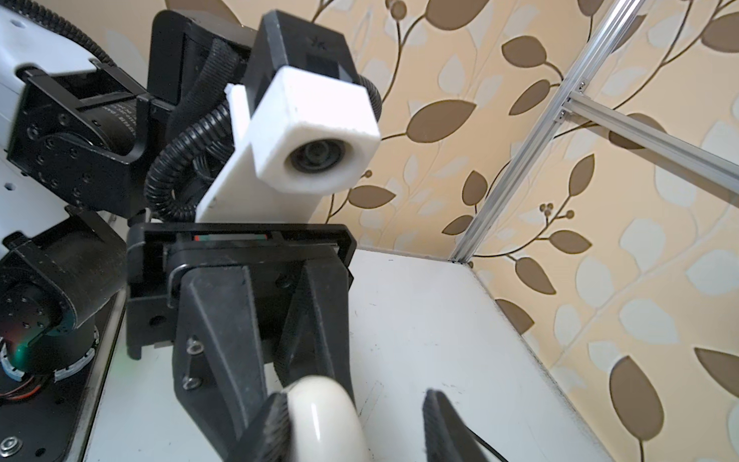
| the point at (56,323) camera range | 24.5 cm |
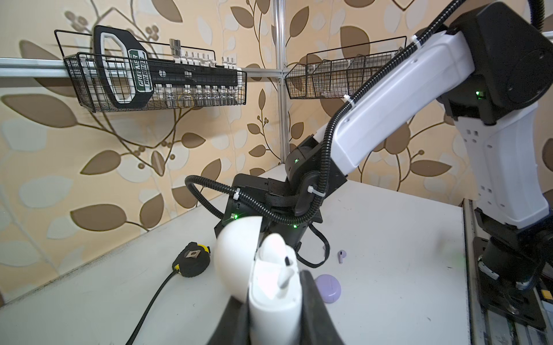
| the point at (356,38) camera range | 68.5 cm |
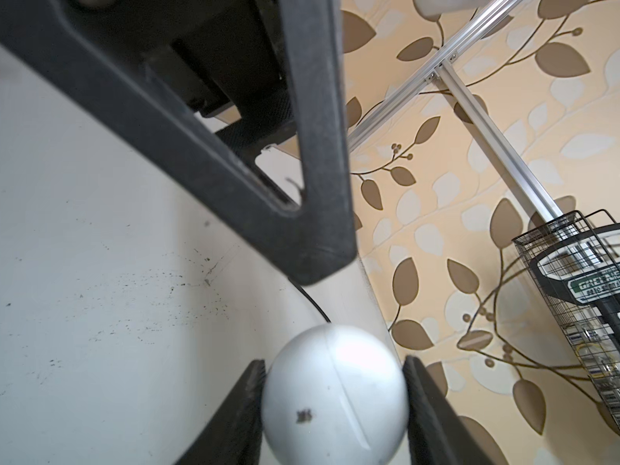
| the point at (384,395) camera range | 8.2 cm |
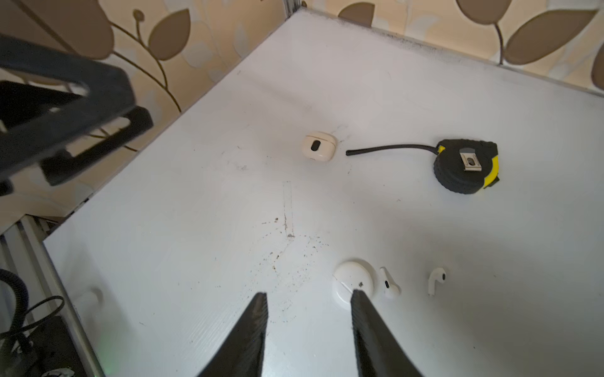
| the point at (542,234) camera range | 25.8 cm |
